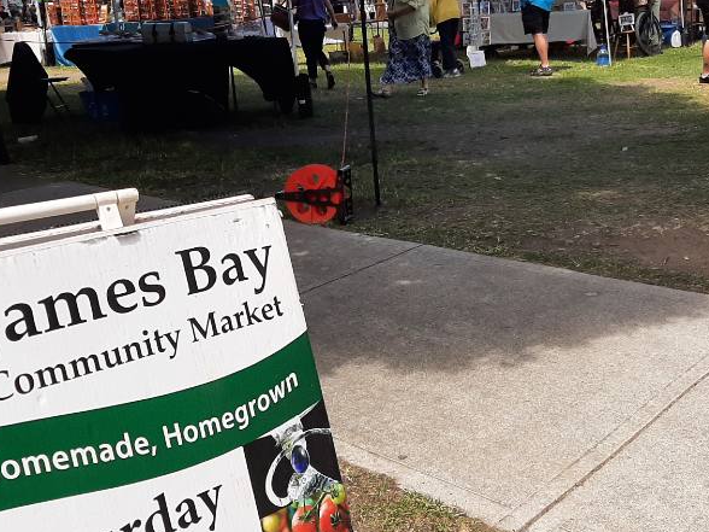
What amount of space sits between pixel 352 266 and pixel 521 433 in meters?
2.25

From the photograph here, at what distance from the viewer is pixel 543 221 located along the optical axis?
19.9 ft

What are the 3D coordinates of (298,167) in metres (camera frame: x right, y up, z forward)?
(-0.49, 0.87, 8.44)

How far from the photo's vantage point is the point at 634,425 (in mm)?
3323

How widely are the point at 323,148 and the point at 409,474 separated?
6443 mm

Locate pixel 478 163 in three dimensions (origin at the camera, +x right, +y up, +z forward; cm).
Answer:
(106, 88, 810)

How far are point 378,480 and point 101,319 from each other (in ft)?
5.44

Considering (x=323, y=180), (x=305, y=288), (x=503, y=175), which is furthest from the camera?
(x=503, y=175)

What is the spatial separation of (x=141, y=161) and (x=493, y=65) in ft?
29.6

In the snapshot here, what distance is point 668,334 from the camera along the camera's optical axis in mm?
4070

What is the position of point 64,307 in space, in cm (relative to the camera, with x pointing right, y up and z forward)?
(-49, -7, 167)

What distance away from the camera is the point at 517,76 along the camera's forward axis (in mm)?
14585

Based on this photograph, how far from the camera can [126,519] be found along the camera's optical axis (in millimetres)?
1705

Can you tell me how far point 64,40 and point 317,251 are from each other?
51.6ft

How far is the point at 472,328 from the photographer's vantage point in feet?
14.2

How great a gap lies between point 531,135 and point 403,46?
399cm

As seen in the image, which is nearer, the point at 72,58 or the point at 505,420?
the point at 505,420

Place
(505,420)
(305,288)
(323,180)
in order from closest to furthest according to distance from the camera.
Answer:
(505,420), (305,288), (323,180)

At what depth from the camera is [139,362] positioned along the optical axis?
68.5 inches

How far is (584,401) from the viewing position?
11.6ft

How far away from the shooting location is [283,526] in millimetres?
1855

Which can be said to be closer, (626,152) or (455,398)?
(455,398)

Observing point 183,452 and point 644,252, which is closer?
point 183,452
